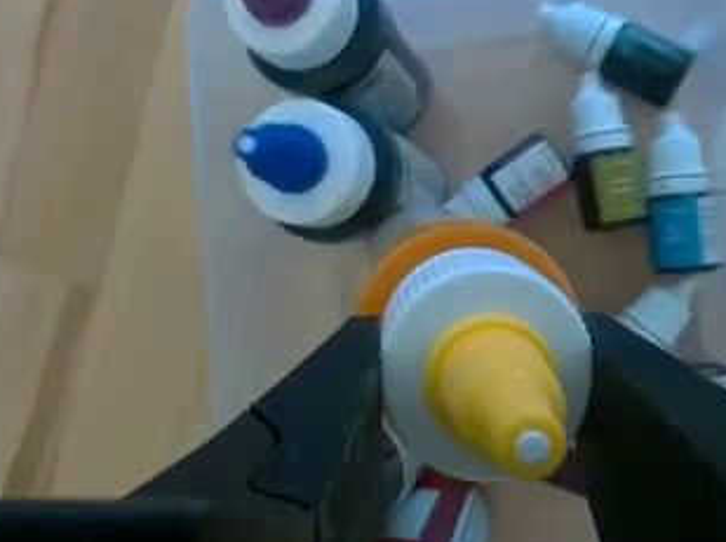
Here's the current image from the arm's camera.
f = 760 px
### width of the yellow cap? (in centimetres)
1.5

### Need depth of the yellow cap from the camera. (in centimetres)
8.0

